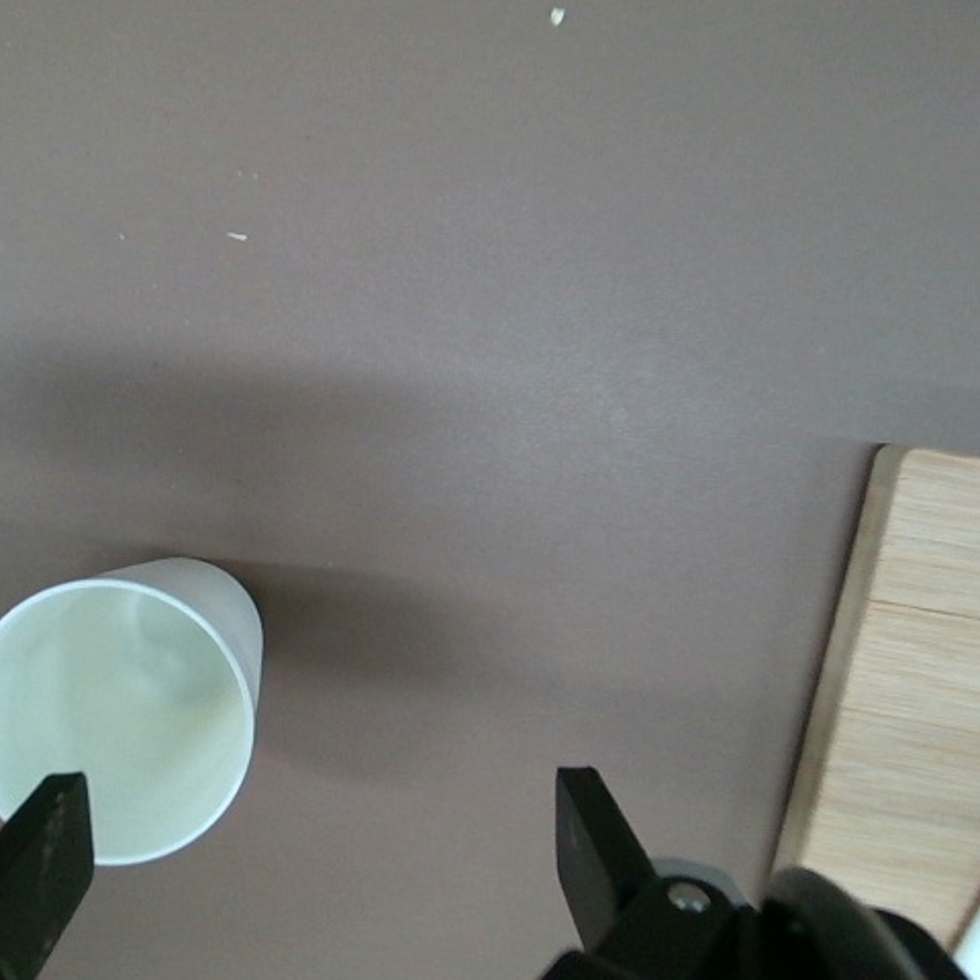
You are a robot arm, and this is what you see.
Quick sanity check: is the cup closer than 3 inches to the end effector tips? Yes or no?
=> no
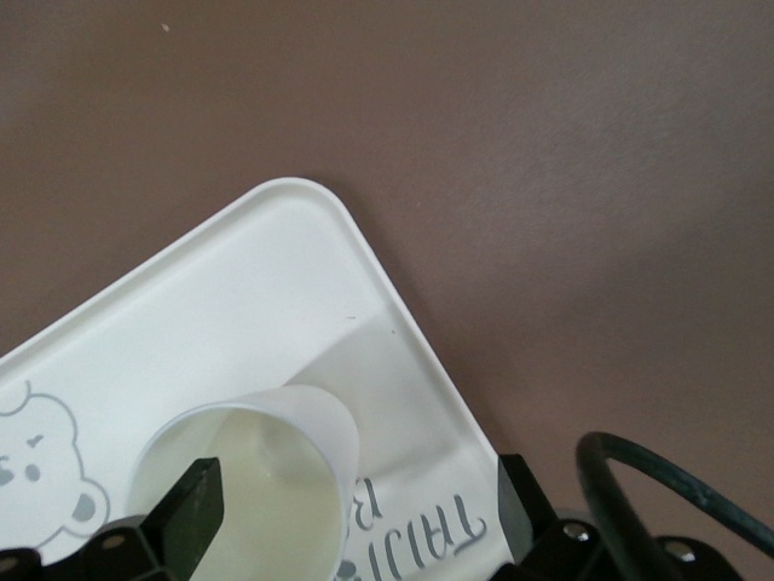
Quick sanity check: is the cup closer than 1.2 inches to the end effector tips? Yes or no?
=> no
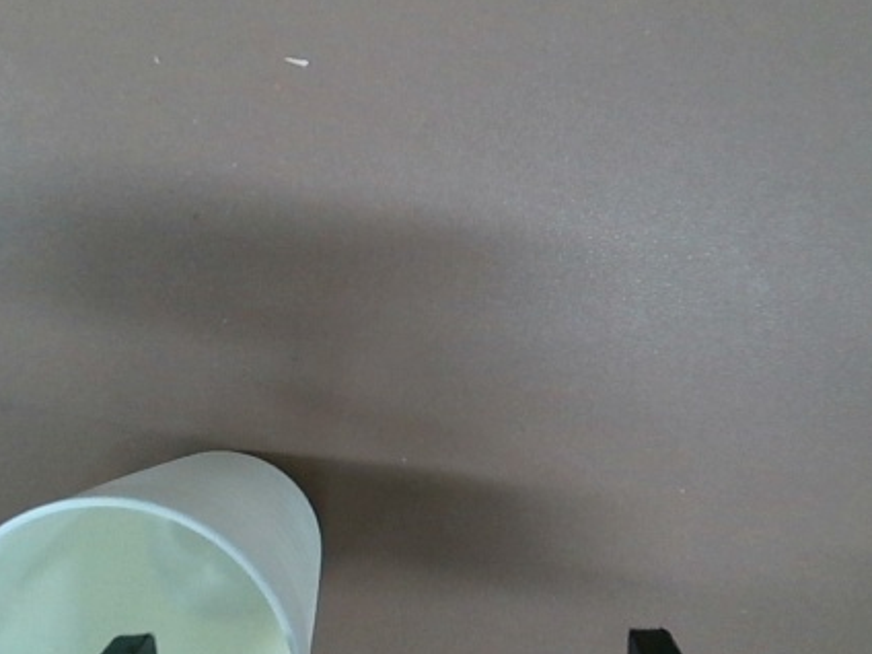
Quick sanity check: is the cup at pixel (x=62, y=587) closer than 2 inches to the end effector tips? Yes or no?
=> no
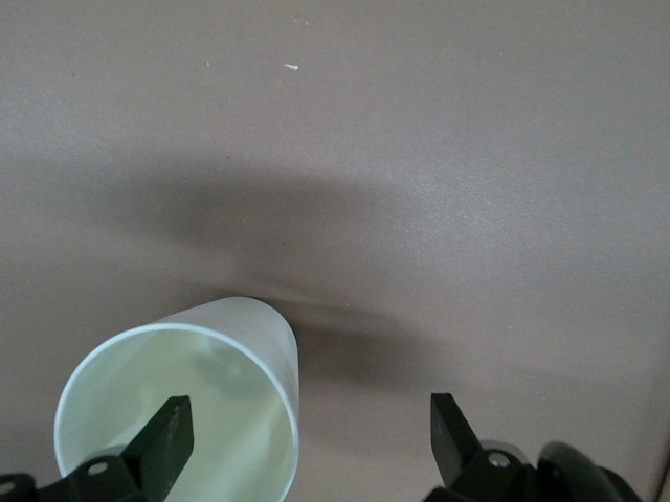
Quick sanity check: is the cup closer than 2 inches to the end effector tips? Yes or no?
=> no
